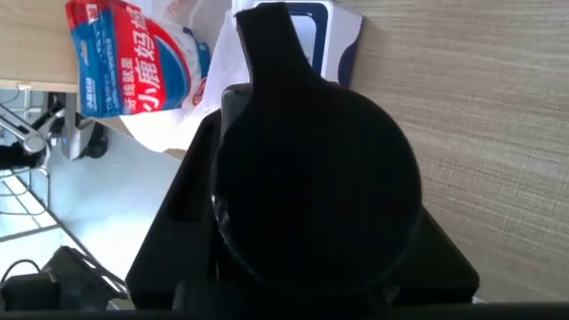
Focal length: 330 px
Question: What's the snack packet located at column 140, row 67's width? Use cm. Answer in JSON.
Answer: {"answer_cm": 17.2}

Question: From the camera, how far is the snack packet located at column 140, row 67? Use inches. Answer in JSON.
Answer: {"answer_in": 16.1}

